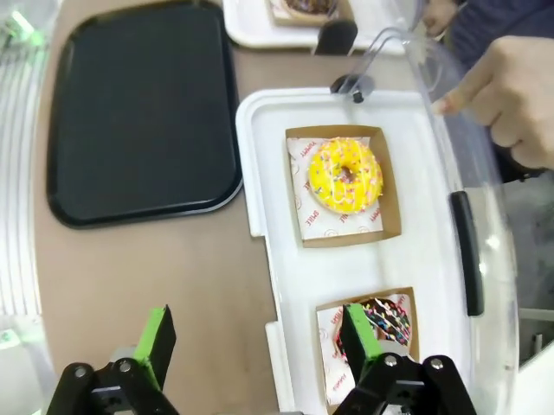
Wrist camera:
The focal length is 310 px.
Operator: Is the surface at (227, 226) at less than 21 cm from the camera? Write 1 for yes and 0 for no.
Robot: 0
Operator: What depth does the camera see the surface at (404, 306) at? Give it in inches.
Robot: 13.9 in
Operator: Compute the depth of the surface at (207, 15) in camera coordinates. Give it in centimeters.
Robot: 40.7 cm
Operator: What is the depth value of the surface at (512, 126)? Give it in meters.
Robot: 0.159 m
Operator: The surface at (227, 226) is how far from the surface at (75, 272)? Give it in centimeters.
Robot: 20.3 cm
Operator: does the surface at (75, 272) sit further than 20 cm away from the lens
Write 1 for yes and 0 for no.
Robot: 1
